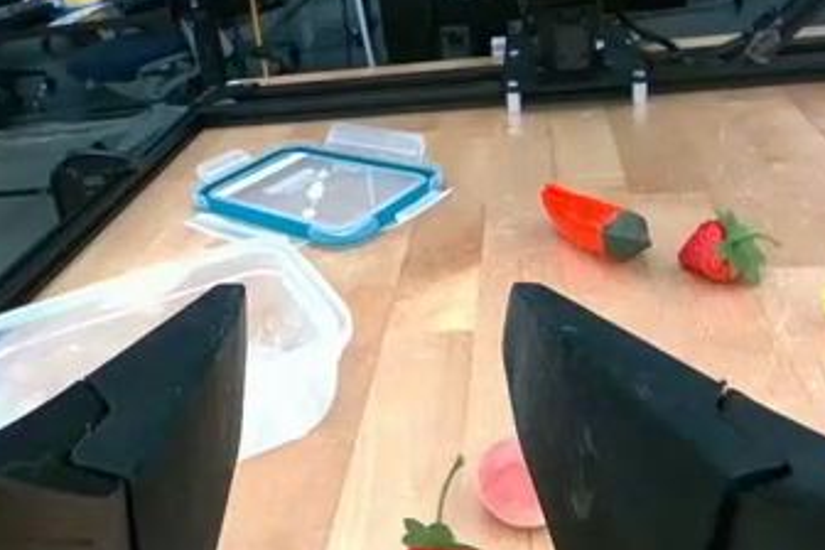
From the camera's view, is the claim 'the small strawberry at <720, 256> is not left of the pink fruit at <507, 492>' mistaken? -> no
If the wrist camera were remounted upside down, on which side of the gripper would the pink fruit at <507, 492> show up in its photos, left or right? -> left
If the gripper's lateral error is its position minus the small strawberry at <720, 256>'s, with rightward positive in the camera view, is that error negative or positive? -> negative
